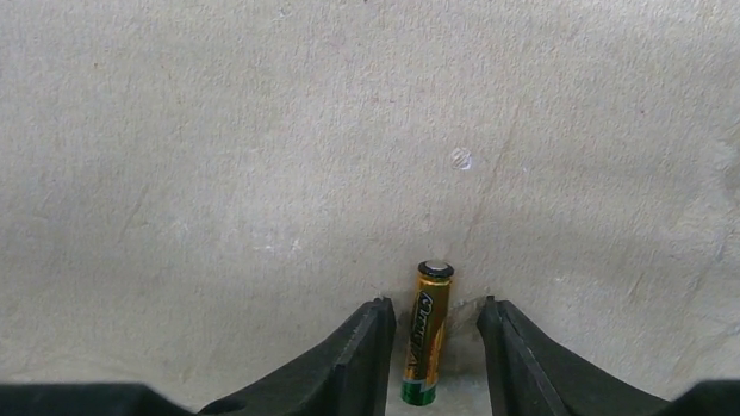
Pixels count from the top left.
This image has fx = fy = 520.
How far does the gold battery sit from the gripper fingertips in mm? Leave out the unit.
Answer: 3
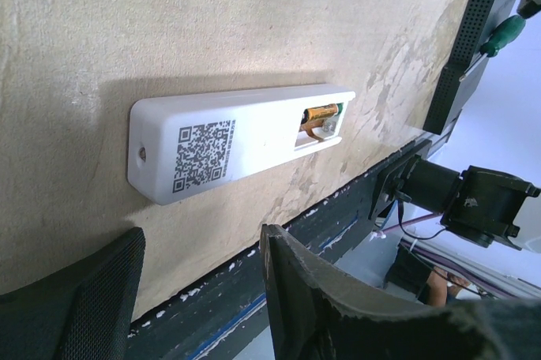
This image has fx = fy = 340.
How far does the gold-copper battery sit from the gripper fingertips in mm? Leave out the unit.
Answer: 97
